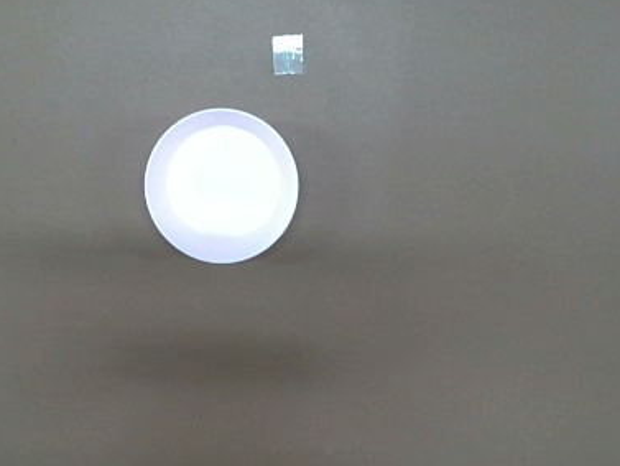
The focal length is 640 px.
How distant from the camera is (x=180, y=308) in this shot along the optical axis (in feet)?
1.82

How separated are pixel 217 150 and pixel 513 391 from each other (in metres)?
0.34

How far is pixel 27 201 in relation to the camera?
0.53m

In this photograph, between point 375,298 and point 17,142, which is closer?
point 17,142

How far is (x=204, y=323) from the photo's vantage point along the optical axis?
56.0cm

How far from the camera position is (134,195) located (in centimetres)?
53.3

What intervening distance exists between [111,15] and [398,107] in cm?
24.4

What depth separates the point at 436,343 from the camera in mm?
583

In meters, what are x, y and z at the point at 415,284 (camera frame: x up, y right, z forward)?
(-0.046, 0.091, 0.572)

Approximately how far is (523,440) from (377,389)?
0.15 meters

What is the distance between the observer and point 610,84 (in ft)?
1.83

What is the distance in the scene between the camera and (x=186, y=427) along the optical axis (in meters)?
0.57

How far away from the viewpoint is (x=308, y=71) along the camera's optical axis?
1.738ft

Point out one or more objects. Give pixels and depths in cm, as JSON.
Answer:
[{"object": "pink bowl", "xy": [221, 185], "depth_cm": 53.8}]

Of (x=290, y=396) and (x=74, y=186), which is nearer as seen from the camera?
(x=74, y=186)

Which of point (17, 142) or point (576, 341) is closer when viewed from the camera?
point (17, 142)

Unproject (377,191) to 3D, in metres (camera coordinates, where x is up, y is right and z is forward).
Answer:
(0.034, 0.055, 0.554)

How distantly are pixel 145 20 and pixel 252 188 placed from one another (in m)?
0.16
